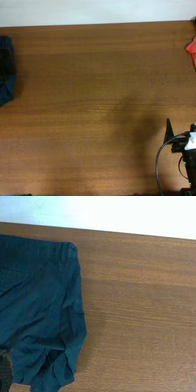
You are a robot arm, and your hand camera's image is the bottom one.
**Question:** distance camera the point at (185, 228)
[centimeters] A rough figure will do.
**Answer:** Approximately 49 centimeters.

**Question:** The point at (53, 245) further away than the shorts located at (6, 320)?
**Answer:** Yes.

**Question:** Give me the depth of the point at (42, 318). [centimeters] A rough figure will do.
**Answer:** Approximately 37 centimeters.

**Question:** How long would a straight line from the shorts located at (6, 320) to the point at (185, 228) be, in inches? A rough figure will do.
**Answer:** Approximately 18 inches.

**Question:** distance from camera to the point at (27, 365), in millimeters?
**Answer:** Approximately 323 millimeters.

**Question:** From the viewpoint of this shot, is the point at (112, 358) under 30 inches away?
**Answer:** Yes.

